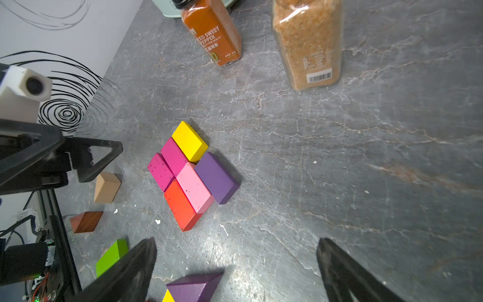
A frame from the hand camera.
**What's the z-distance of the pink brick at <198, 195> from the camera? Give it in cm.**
Approximately 20.9 cm

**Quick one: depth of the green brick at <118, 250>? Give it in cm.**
Approximately 25.6 cm

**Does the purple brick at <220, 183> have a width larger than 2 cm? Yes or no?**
Yes

